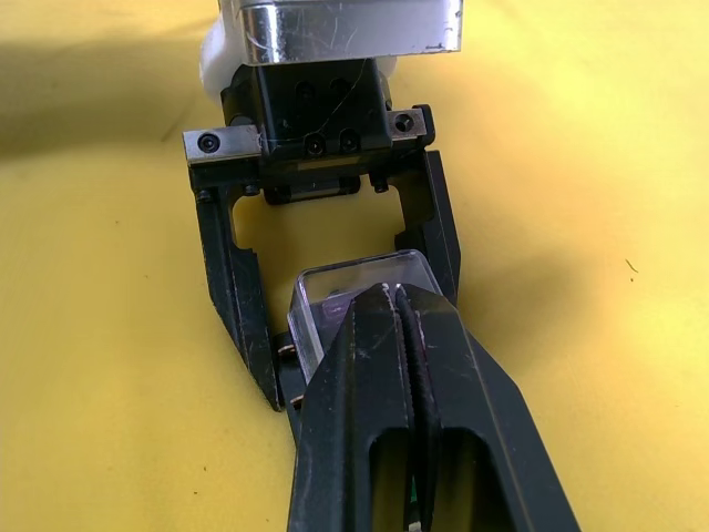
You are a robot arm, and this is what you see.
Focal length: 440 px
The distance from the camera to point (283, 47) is 7.5 cm.
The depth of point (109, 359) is 13.5 cm.
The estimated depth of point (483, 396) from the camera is 6.2 cm.
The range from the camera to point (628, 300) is 16.8 cm.
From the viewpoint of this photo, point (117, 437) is 12.5 cm away.
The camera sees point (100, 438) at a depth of 12.5 cm.
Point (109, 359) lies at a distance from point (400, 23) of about 12.6 cm.
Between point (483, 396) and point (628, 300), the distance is 13.8 cm.
